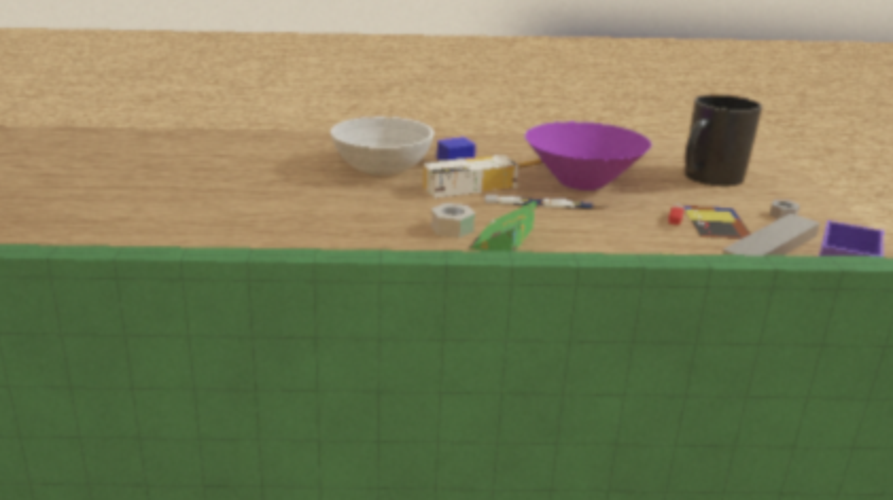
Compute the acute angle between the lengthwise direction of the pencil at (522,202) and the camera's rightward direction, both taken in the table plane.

4°

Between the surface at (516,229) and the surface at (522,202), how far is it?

12cm

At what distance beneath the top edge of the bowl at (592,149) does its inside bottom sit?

5cm

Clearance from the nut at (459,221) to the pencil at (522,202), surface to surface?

6cm

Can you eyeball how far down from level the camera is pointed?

25°

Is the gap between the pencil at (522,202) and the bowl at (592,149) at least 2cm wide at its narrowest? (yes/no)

yes

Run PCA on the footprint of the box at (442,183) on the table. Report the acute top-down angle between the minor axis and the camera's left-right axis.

64°

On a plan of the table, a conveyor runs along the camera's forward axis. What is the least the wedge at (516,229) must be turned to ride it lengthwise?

19°

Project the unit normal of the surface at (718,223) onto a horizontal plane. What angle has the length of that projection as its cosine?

90°

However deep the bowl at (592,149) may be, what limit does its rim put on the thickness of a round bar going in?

14cm

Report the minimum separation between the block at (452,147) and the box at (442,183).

6cm

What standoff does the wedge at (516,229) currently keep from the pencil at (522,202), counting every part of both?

4cm

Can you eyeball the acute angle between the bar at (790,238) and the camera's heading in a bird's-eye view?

44°

